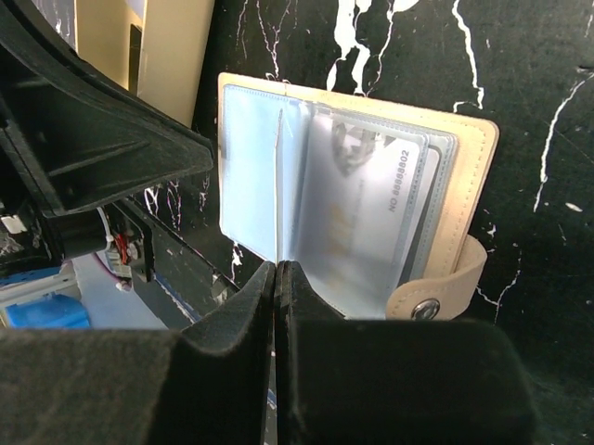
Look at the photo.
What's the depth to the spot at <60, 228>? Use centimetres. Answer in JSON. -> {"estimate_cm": 37.8}
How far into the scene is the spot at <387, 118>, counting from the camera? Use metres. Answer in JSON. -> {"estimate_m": 0.144}
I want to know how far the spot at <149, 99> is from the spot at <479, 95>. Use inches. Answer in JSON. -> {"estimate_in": 6.9}
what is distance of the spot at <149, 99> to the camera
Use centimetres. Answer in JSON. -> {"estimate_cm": 21.1}
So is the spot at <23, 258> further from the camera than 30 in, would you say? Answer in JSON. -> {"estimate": false}
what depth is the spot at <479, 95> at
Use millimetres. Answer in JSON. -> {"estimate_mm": 123}
